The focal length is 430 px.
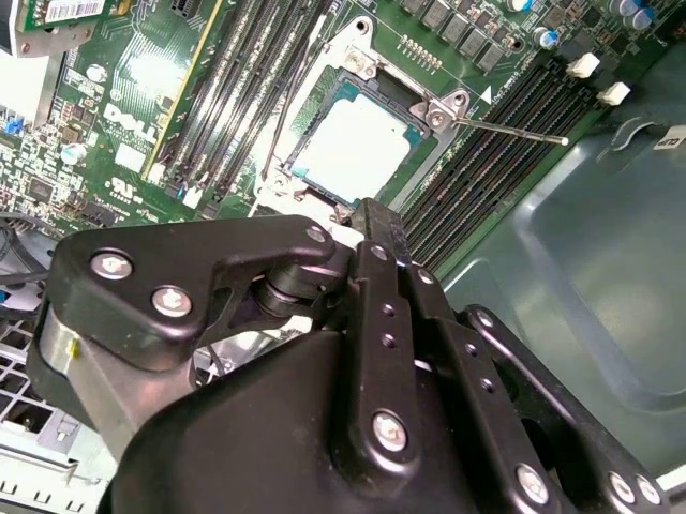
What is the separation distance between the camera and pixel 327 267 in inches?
4.56

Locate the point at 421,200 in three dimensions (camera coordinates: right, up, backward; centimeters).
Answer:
(4.3, 2.8, -22.9)

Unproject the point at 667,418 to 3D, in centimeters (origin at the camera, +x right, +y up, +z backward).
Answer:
(9.5, -4.8, -12.2)

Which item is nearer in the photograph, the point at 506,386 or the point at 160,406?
the point at 160,406

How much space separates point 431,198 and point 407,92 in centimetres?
5.7

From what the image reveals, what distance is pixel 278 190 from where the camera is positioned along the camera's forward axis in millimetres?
225

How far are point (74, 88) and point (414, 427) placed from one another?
222 mm

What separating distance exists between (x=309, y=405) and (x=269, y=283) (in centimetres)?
4.7

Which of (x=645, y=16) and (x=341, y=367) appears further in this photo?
(x=645, y=16)

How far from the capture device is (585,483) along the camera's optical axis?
0.08 m

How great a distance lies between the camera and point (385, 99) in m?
0.20

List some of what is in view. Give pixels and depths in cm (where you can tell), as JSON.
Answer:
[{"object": "lever", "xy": [515, 131]}, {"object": "cpu", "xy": [358, 145], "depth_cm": 20.7}]

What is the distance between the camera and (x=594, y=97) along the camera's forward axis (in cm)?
19.5

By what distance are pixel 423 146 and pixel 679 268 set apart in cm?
11.9

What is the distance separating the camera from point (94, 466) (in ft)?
0.77

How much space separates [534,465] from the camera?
0.234 ft

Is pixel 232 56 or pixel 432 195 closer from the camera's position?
pixel 232 56

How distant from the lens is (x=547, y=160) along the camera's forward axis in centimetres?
21.8
